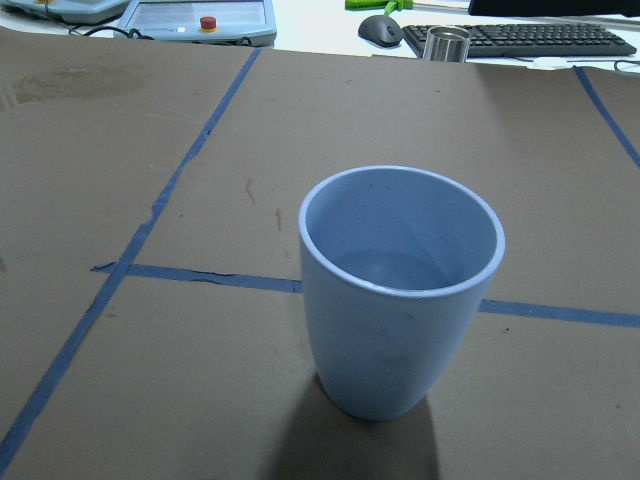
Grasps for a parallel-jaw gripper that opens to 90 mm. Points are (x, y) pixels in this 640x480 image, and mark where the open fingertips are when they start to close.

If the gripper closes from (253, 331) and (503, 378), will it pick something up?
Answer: No

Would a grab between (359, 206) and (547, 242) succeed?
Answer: No

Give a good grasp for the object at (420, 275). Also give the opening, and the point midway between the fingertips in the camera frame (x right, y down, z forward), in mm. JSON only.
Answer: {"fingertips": [[287, 253], [498, 295]], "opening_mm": 90, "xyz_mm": [29, 15, 196]}

